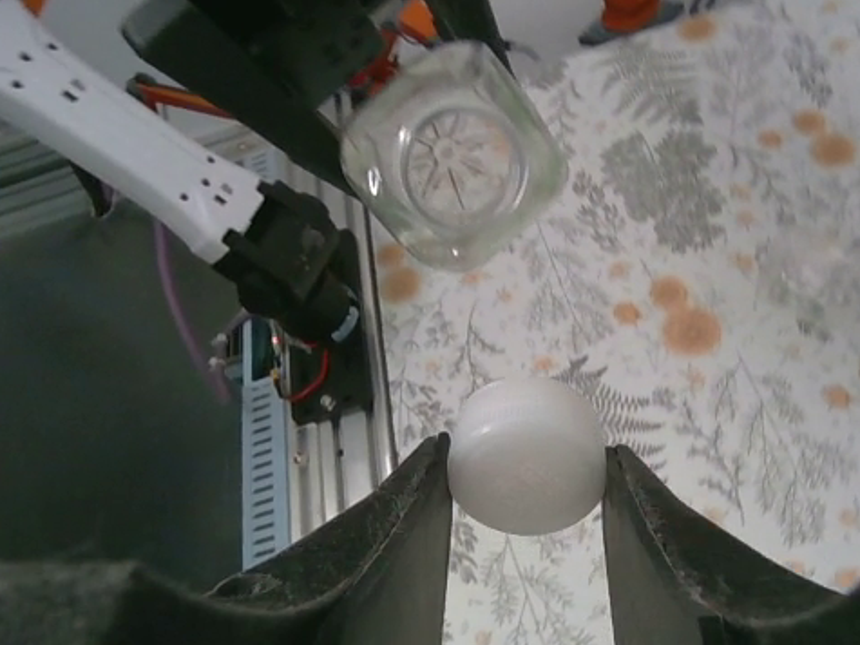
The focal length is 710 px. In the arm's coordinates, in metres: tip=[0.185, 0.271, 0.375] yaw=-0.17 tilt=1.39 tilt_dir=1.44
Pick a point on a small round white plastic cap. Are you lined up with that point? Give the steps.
Small round white plastic cap: at (527, 450)
Going straight down, the gripper lands at: (529, 458)
Error right in the picture ≈ 0.003 m
Error up in the picture ≈ -0.006 m
Picture right, in the arm's axes = (cos(yaw), sin(yaw)) = (cos(-0.17), sin(-0.17)) = (0.986, -0.169)
Picture up, in the arm's axes = (-sin(yaw), cos(yaw)) = (0.169, 0.986)
Move = error right · picture right + error up · picture up = 0.003 · (0.986, -0.169) + (-0.006) · (0.169, 0.986) = (0.002, -0.006) m
New position = tip + move = (0.185, 0.271) + (0.002, -0.006) = (0.187, 0.265) m
Distance to move = √(0.002² + (-0.006)²) = 0.006 m
Lined up (within 0.02 m)? 0.006 < 0.02, so yes
